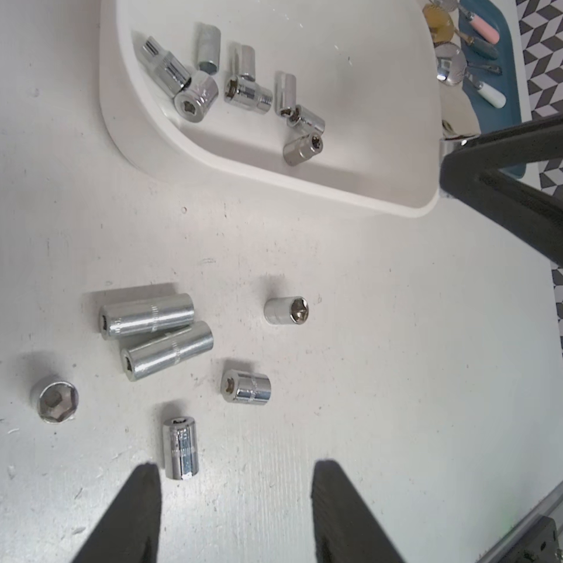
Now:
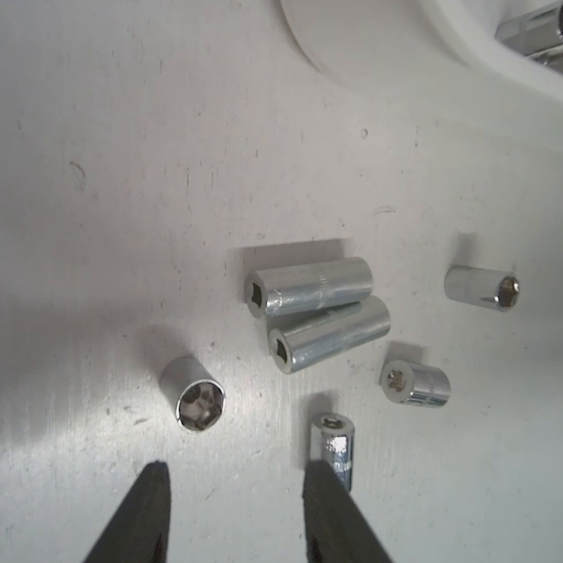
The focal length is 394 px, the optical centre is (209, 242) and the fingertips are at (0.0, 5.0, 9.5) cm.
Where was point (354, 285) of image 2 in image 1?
[180, 312]
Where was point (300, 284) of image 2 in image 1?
[136, 312]
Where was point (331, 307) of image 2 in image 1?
[164, 329]
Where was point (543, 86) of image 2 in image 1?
[274, 181]
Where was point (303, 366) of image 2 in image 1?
[145, 374]
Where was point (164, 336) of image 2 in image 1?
[33, 361]
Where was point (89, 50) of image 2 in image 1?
out of view
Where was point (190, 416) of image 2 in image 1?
[53, 416]
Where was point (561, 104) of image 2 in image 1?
[292, 190]
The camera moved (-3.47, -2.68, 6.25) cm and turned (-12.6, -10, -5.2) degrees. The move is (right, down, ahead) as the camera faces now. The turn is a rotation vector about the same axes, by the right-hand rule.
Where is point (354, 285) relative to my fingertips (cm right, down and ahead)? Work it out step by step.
Match in image 1: (180, 312)
Lens distortion: small
Corrected for the turn = (180, 312) rotated by (12.6, 10, 5.2) degrees = (247, 225)
Parallax in x = 247 − 354 = -107 px
Pixels from centre = 247 − 209 = 38 px
Depth = (focal length × move right − pixels from centre × move ahead) / parallax = (394 × (-3.47) − 38 × 6.25) / (-107) = (-1367.18 − 237.5) / (-107) = -1604.68 / (-107) = 15.0 cm
Right of the camera = (x − centre x) × depth / focal length = (354 − 209) × 15.0 / 394 = 5.5 cm
Down from the camera = (y − centre y) × depth / focal length = (285 − 242) × 15.0 / 394 = 1.6 cm
From the fingertips = (right, down, depth) − fingertips = (5.5, 1.6, 15.0) − (0.0, 5.0, 9.5) = (5.5, -3.4, 5.5) cm
Between the fingers? no
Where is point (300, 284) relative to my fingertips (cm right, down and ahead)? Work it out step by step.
Match in image 1: (136, 312)
Lens distortion: small
Corrected for the turn = (136, 312) rotated by (12.6, 10, 5.2) degrees = (204, 220)
Parallax in x = 204 − 300 = -96 px
Pixels from centre = 204 − 209 = -5 px
Depth = (focal length × move right − pixels from centre × move ahead) / parallax = (394 × (-3.47) − (-5) × 6.25) / (-96) = (-1367.18 − (-31.25)) / (-96) = -1335.93 / (-96) = 13.9 cm
Right of the camera = (x − centre x) × depth / focal length = (300 − 209) × 13.9 / 394 = 3.2 cm
Down from the camera = (y − centre y) × depth / focal length = (284 − 242) × 13.9 / 394 = 1.5 cm
From the fingertips = (right, down, depth) − fingertips = (3.2, 1.5, 13.9) − (0.0, 5.0, 9.5) = (3.2, -3.5, 4.4) cm
Between the fingers? no
